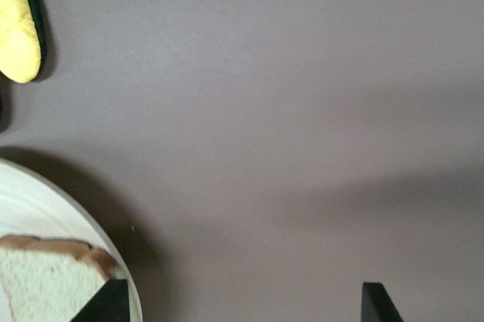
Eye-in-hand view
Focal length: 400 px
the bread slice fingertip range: 24.8 cm.
